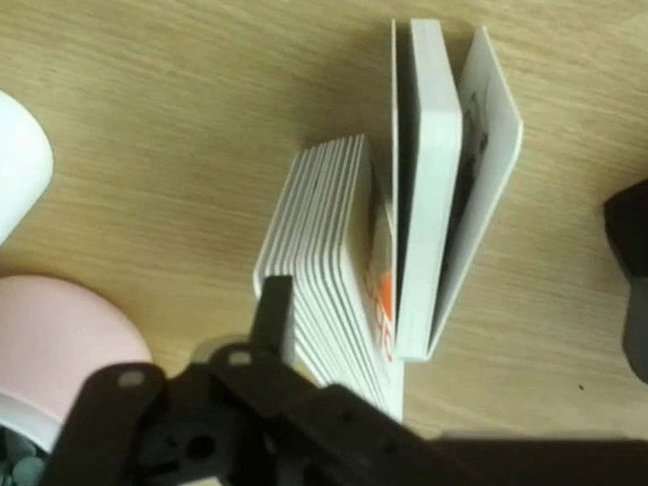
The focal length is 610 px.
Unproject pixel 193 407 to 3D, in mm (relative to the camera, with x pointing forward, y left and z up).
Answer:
(112, 23, -29)

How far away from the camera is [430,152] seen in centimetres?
16.4

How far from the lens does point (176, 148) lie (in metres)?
0.29

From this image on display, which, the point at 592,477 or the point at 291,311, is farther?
the point at 291,311

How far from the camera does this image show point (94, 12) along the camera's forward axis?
256 millimetres

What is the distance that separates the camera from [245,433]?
0.377 ft

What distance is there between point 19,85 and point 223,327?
0.534 feet

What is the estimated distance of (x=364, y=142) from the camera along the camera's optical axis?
10.60 inches

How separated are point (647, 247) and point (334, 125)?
0.14m

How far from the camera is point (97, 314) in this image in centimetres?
33.2

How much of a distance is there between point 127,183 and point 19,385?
0.338 ft

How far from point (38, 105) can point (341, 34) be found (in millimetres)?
144

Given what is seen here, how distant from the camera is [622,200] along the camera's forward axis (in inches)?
10.58

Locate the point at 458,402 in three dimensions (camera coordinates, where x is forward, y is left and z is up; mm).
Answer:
(370, -82, -97)

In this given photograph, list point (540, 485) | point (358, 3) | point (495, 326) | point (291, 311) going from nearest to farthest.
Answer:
1. point (540, 485)
2. point (291, 311)
3. point (358, 3)
4. point (495, 326)

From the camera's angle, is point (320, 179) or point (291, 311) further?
point (320, 179)

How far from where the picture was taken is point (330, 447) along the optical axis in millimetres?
85

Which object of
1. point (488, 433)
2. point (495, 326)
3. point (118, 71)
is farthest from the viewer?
point (488, 433)

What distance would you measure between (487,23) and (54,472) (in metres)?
0.22

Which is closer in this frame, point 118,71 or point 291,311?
point 291,311

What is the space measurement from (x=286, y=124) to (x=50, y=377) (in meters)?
0.16

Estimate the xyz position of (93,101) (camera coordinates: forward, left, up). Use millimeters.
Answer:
(281, 104, 64)

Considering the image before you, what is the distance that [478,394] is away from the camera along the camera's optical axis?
1.195ft
